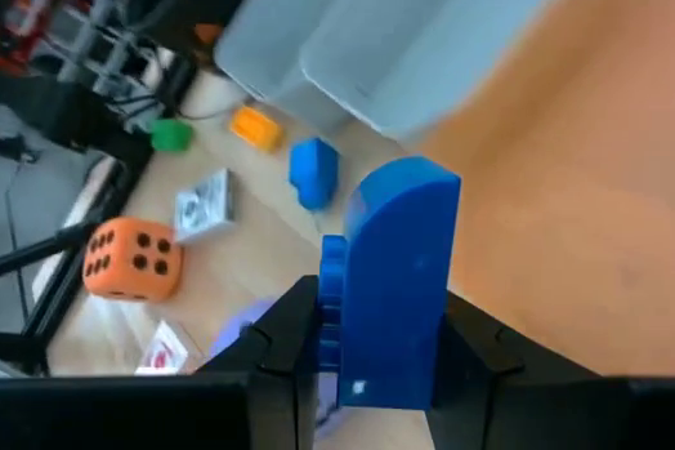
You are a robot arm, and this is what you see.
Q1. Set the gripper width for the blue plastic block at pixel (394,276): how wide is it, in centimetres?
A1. 2.6

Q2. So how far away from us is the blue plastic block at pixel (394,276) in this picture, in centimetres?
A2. 7.8

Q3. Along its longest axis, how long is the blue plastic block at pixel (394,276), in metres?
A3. 0.051

